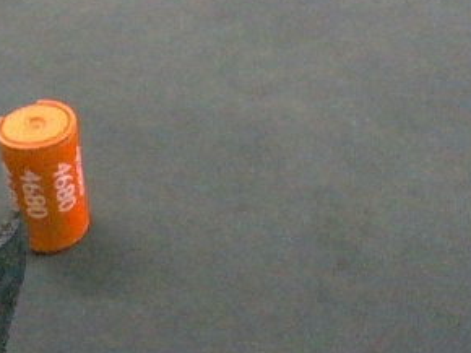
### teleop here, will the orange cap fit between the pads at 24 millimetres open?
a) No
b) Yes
a

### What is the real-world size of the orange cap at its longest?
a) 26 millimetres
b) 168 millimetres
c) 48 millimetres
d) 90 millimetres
d

